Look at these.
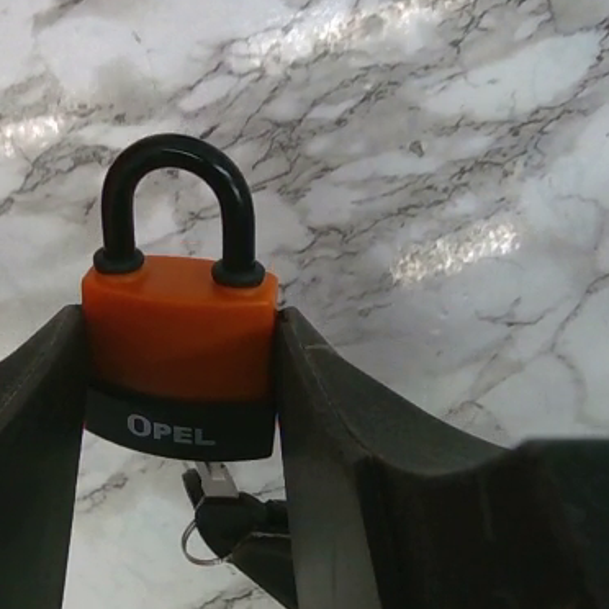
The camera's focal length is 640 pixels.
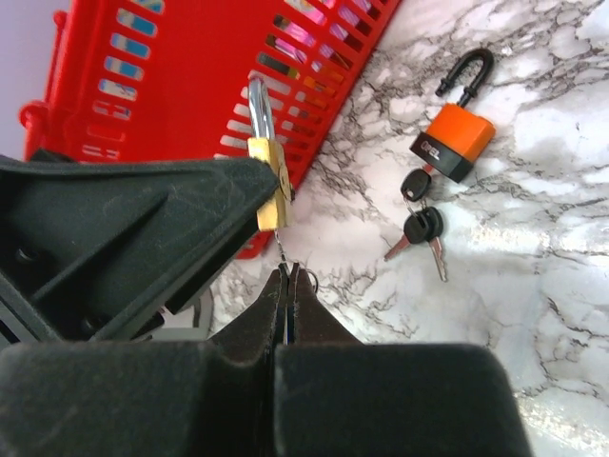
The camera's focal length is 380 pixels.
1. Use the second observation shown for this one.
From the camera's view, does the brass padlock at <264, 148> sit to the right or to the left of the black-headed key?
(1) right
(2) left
(2) left
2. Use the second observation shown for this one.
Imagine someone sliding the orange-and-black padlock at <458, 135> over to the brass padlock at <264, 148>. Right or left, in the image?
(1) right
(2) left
(2) left
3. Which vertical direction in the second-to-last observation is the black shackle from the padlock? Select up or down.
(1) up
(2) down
(1) up
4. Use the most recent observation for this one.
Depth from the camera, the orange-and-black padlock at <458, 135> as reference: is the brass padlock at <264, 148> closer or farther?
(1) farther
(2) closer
(2) closer
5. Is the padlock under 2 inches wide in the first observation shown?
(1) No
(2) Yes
(2) Yes
